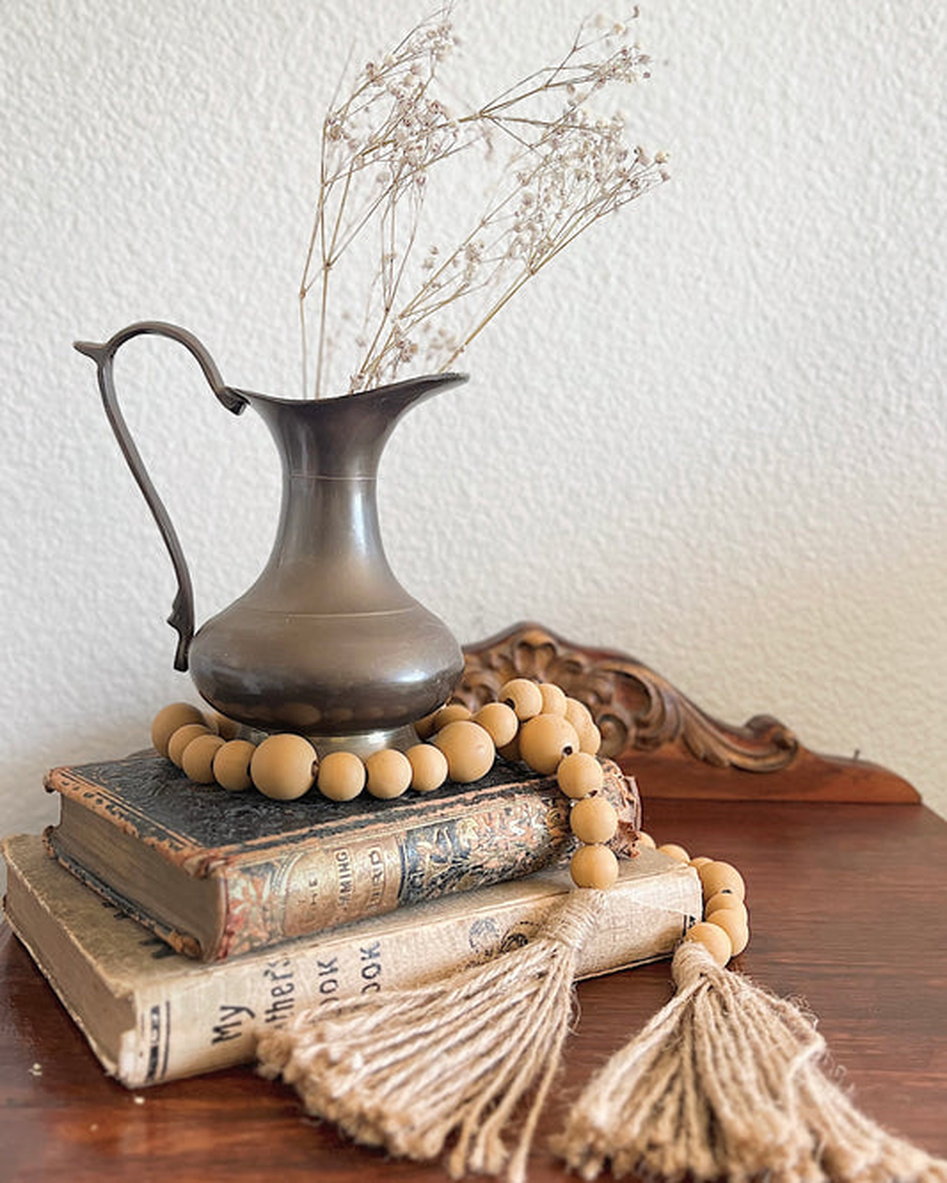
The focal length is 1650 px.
(1) Are the camera and the antique book at (295, 848) separated by more than 100 cm?
Solution: Nope.
(2) I'm checking: the brass patinated pitcher further than 200 cm from the camera?
Solution: Nope.
(3) Taking 31 cm as the threshold, is the pitcher handle beyond it from the camera?
Solution: Yep.
(4) Is the spot at (105, 146) nearer to the camera than the wooden bead garland at (461, 759), or the other way round? Tell me briefly.
Solution: the wooden bead garland at (461, 759)
(5) What's the depth to the spot at (654, 393)? Give it in centimeters. Tell me briefly.
Solution: About 93.6 cm.
(6) What's the as-the-crow-flies distance from the pitcher handle at (137, 462) to the wooden bead garland at (461, 759)? Give it in centimeters. Tell me briefly.
Solution: Roughly 19.2 cm.
(7) Estimate how far from the lens the spot at (57, 336) is. Give it in centimeters. Tell me briefly.
Solution: 86.1 cm or so.
(8) The spot at (628, 627) is how far from the camera? Give it in centimeters. Tell me briefly.
Solution: Around 95.9 cm.
